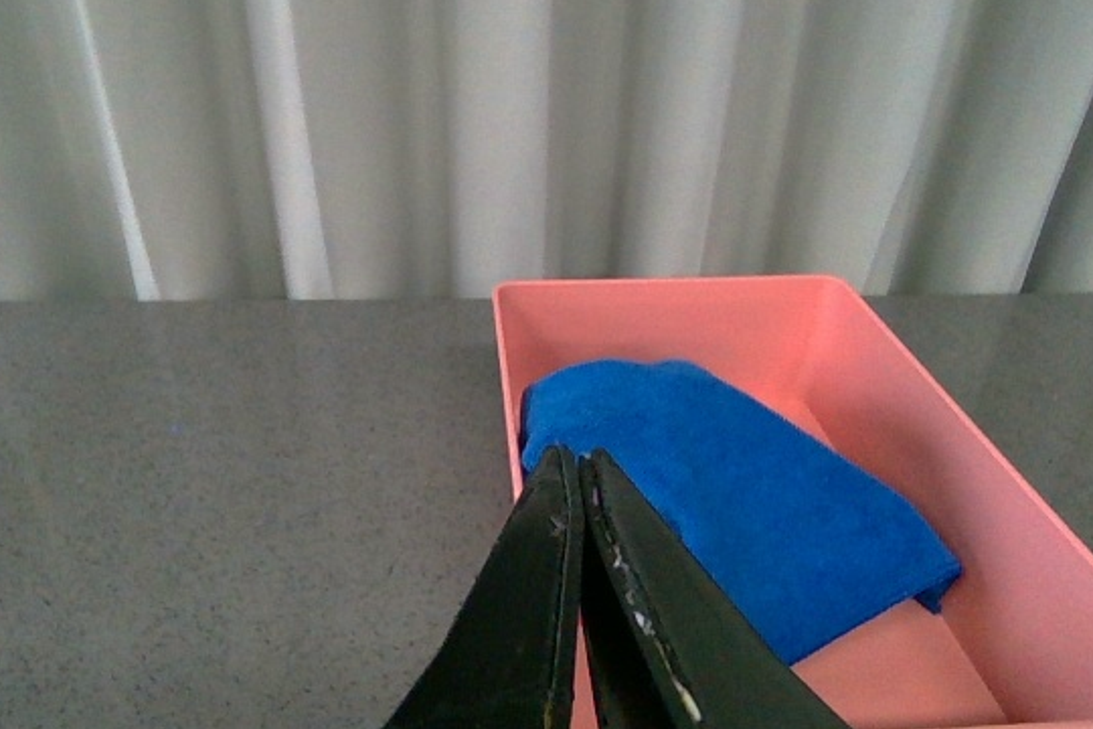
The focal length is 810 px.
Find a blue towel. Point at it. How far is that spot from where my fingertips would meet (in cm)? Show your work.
Where the fingertips would meet: pixel (553, 470), depth ≈ 10.0 cm
Blue towel: pixel (741, 495), depth ≈ 40.2 cm
Ahead = object depth - fingertip depth = 40.2 - 10.0 = 30.2 cm
Right of the fingertips ≈ 11.8 cm
Down from the fingertips ≈ 8.0 cm
Distance = √(ahead² + right² + down²) = √(30.2² + 11.8² + 8.0²) = 33.4 cm
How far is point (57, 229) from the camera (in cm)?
72.9
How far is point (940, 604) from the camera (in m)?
0.426
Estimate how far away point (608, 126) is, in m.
0.687
